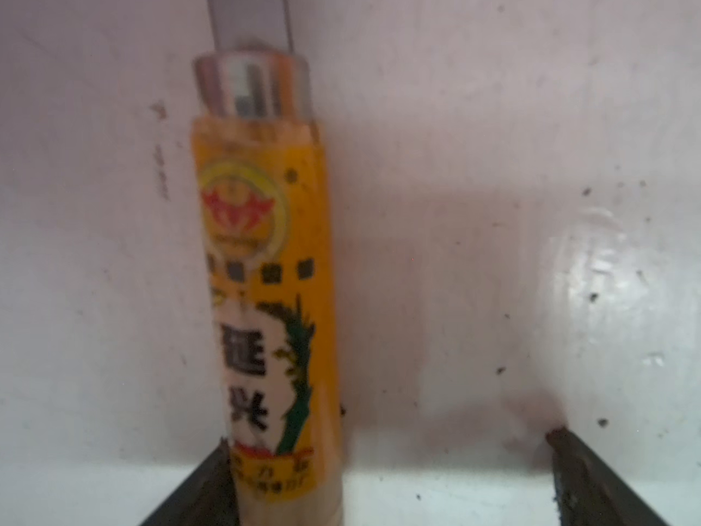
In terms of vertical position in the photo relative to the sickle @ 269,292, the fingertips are further down.
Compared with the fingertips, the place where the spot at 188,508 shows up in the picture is lower.
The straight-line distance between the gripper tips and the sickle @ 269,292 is 5.7 cm.
